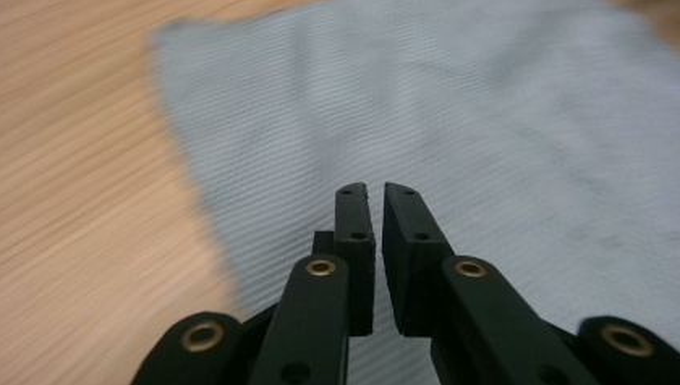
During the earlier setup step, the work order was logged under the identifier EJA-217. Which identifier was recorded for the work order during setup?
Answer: EJA-217
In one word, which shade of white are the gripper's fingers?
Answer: Black
Checking: how far is the spot at pixel (259, 96) from my camera right now? (in centimeters) A rough figure will do.
Answer: 21
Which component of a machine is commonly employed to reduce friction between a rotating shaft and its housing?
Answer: A bearing
Length of the straight line joining the cloth at (449, 112) and the spot at pixel (208, 175)? (in centimeters) A rough figure will do.
Answer: 14
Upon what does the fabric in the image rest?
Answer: A light wood-grain surface
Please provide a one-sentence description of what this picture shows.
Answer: A black two-fingered gripper is positioned above a pale blue-grey ribbed cloth that lies on a light wood-grain surface.
